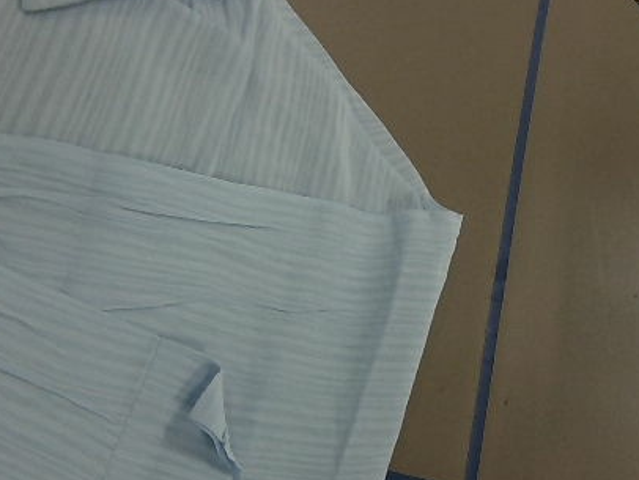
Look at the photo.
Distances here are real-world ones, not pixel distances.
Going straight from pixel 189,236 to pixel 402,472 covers 0.163 meters.
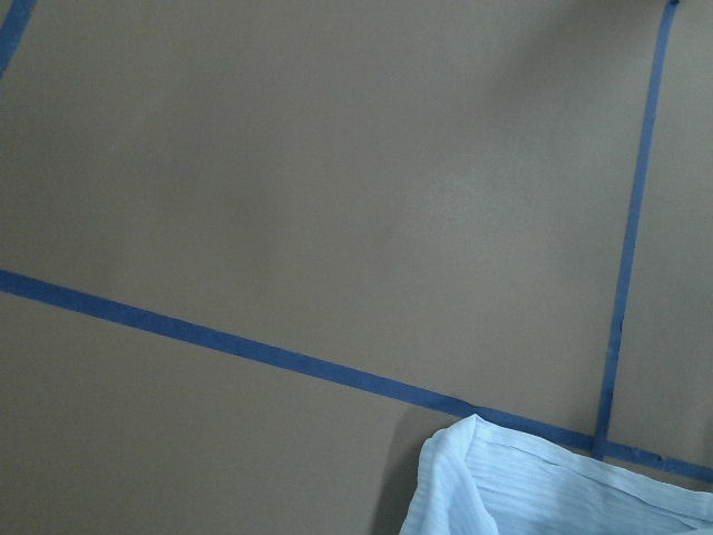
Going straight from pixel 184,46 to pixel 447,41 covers 0.167 meters.
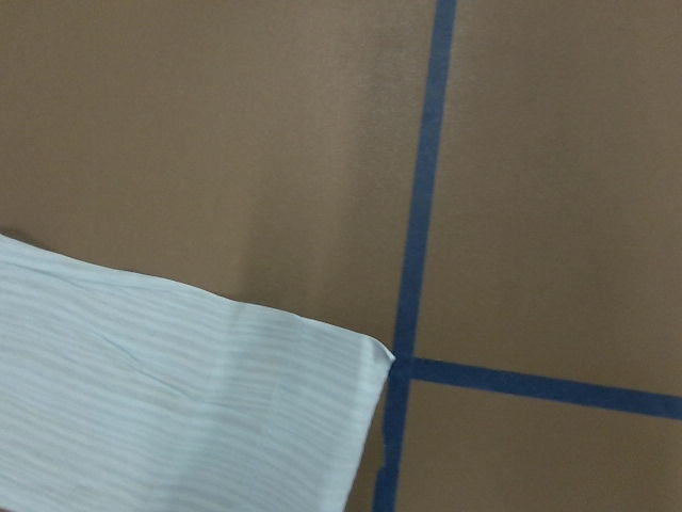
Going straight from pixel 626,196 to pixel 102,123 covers 0.257 meters.
